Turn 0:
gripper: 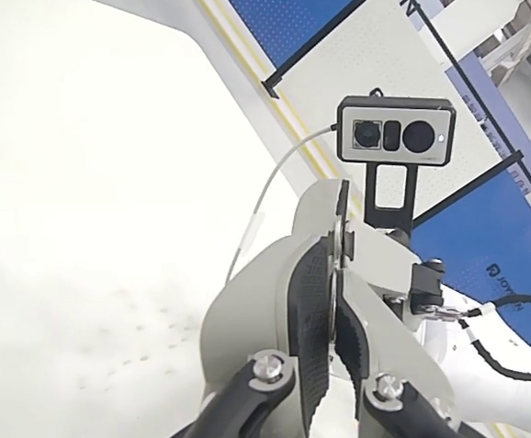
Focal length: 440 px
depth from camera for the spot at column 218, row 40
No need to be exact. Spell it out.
Three hundred sixteen centimetres.
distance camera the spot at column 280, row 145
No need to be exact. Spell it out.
Two hundred ninety-seven centimetres.
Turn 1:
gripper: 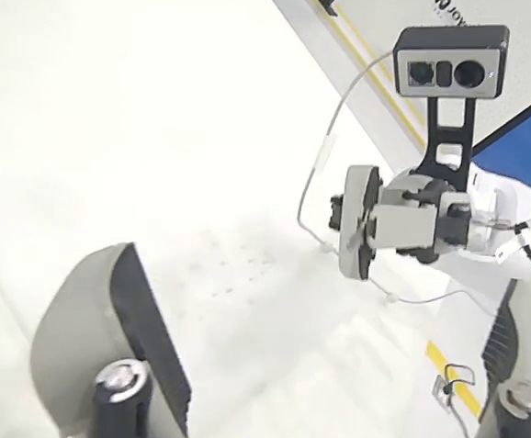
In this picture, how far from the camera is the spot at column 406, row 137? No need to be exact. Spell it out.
Three hundred fourteen centimetres.
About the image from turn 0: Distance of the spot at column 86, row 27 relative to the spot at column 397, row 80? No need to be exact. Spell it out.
Two hundred seventy-eight centimetres.
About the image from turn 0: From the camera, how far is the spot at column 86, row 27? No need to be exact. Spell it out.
Fifty-three centimetres.
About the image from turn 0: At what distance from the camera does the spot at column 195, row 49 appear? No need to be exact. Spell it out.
Seventy-five centimetres.
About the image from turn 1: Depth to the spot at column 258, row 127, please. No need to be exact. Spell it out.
Fifty-three centimetres.
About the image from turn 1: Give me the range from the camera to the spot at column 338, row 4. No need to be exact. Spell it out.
Three hundred ten centimetres.
